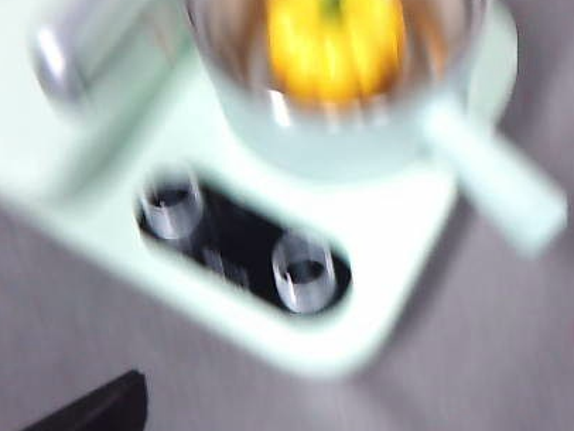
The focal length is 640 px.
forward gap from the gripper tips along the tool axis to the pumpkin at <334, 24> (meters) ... 0.27
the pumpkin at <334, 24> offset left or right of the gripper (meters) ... 0.02 left
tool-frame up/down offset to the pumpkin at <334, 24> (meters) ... 0.05 up
